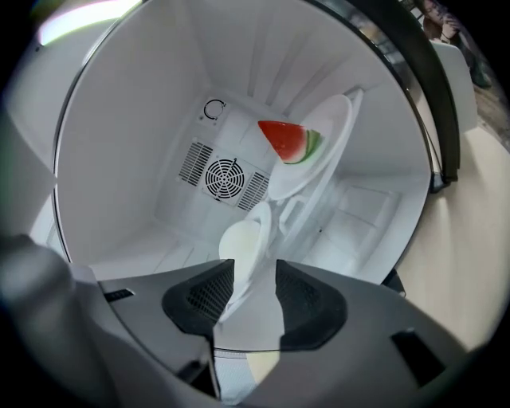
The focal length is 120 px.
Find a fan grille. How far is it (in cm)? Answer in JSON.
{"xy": [224, 174], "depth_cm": 24.2}
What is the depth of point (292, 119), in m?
0.206
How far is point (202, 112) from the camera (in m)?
0.206
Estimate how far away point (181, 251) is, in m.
0.231
